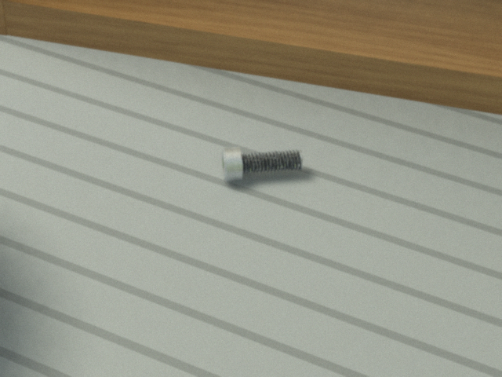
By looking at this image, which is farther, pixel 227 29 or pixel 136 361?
pixel 227 29

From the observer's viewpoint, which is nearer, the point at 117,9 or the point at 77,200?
the point at 77,200

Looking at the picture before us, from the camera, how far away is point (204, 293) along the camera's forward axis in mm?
412

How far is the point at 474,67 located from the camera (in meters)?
0.492

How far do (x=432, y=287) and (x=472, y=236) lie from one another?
0.032m

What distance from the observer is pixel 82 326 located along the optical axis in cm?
39.9

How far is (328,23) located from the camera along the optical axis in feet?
1.703

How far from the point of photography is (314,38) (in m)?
0.509

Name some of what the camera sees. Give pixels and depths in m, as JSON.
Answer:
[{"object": "bolt", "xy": [257, 162], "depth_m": 0.457}]

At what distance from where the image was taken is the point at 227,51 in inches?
20.30

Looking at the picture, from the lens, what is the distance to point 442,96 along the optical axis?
0.499 meters

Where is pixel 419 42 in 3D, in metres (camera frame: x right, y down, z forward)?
(0.068, -0.059, 0.507)

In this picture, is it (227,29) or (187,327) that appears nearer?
(187,327)

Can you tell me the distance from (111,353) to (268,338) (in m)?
0.049

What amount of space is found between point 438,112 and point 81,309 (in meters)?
0.173

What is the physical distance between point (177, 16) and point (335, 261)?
0.490 ft

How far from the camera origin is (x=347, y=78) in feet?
1.662

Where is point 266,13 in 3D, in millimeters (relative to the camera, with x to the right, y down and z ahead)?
(6, -73, 525)
